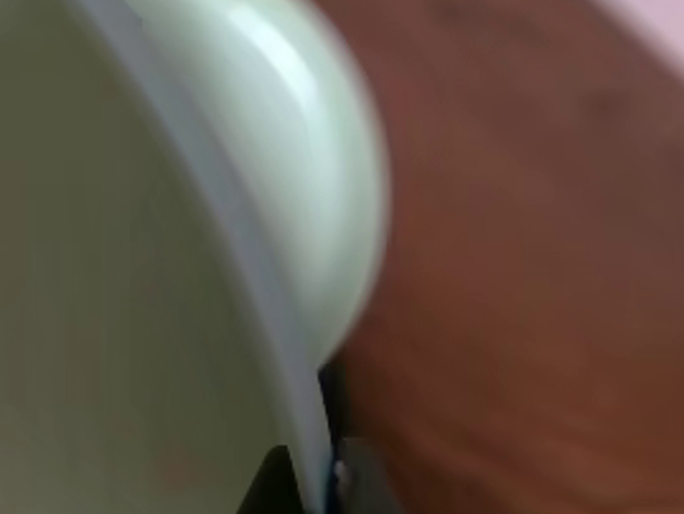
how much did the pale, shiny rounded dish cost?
i can't tell its price from the photo.
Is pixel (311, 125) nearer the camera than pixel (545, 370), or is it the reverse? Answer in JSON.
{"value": "pixel (311, 125)"}
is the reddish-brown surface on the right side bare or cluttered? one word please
bare
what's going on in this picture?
it's a blurry close-up of a large olive-grey thing with a curved rim, with a pale greenish, shiny rounded dish behind it, a reddish-brown surface on the right and dark gripper tips at the bottom.
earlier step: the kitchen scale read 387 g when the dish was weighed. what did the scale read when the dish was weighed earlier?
387 g
